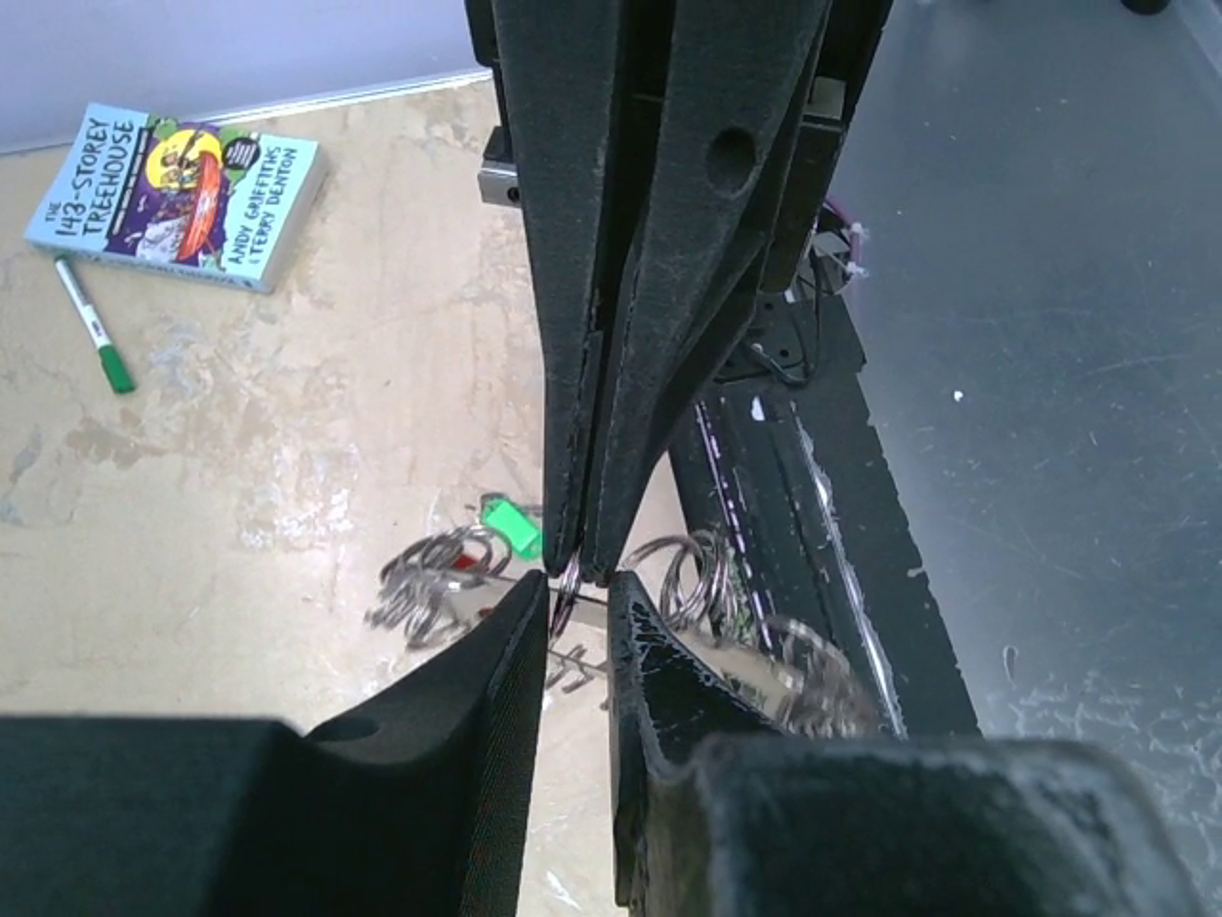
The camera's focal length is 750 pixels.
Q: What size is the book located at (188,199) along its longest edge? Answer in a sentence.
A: It comes to about 201 mm.
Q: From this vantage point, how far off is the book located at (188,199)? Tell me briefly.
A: About 577 mm from the camera.
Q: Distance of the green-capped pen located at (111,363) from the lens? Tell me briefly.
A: Close to 536 mm.
